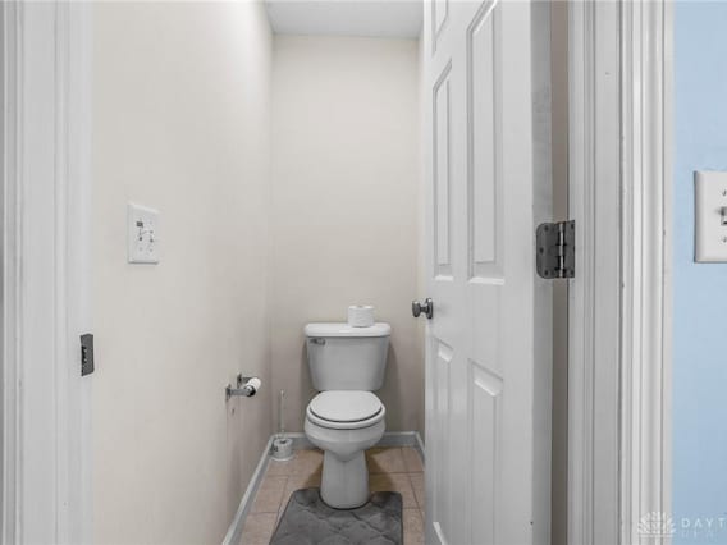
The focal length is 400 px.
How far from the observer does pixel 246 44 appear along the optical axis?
164cm

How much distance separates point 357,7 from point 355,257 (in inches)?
50.3

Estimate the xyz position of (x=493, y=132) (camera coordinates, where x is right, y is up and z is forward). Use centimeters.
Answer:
(26, 28, 78)

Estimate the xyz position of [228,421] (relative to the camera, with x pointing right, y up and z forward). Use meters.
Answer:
(-0.47, -0.52, 1.39)

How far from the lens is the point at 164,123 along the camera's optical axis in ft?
3.02

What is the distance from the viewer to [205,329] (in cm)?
118

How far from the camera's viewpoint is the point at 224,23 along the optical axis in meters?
1.36

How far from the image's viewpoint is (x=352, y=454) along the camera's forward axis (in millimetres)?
1605

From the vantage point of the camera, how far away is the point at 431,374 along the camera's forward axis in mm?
1223

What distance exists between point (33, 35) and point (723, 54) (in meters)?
0.91

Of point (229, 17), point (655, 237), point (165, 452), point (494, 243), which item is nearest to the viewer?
point (655, 237)

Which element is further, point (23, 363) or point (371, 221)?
point (371, 221)

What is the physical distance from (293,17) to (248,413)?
6.46 feet

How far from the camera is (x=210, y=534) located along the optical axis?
1197 millimetres

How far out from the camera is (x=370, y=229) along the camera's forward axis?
89.0 inches

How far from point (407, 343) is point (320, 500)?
91 centimetres

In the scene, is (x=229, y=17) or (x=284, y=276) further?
(x=284, y=276)

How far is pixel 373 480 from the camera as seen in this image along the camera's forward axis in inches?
74.2

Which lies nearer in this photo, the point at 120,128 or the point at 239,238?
the point at 120,128

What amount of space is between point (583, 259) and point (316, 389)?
5.97 ft

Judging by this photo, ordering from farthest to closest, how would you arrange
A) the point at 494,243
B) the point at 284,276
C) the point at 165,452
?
the point at 284,276
the point at 165,452
the point at 494,243

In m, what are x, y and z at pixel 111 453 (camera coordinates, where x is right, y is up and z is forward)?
(-0.45, -0.32, 0.71)

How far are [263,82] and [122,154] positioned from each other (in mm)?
1436
